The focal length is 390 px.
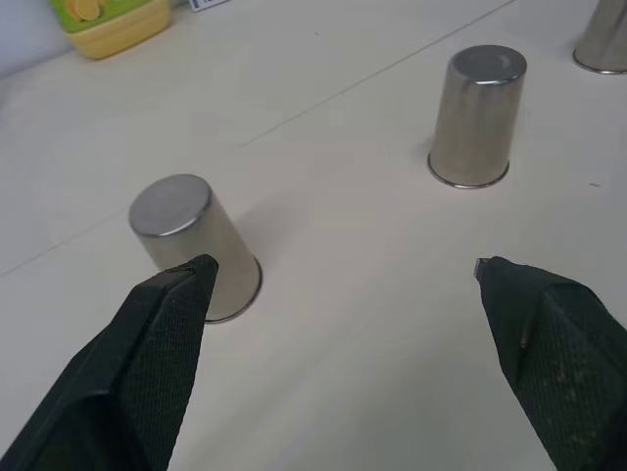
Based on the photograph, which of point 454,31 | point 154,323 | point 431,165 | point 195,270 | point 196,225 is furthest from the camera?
point 454,31

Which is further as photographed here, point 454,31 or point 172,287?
point 454,31

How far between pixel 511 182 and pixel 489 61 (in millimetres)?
83

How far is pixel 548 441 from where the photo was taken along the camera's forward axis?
71 mm

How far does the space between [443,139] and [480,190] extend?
4.3 cm

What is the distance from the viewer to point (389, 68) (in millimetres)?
370

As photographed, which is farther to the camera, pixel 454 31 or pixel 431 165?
pixel 454 31

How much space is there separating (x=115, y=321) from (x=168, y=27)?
570 millimetres

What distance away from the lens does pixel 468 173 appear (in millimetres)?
264

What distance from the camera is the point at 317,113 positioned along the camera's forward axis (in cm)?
34.5

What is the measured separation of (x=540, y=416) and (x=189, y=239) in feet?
0.534

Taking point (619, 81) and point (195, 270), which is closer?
point (195, 270)

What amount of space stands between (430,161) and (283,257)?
5.15 inches

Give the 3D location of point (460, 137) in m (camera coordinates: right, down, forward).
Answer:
(0.096, -0.065, 0.251)

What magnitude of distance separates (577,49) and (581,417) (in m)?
0.390

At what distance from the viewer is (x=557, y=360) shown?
0.067 m

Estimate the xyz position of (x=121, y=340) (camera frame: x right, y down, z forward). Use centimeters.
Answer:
(-3.2, 1.7, 6.3)

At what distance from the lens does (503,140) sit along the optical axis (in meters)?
0.247

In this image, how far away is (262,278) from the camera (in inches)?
9.91

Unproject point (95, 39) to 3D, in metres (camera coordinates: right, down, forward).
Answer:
(-0.277, -0.251, 0.484)

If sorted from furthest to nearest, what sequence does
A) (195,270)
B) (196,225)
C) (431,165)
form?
1. (431,165)
2. (196,225)
3. (195,270)

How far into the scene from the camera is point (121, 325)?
0.219ft

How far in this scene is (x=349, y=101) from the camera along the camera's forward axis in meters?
0.348
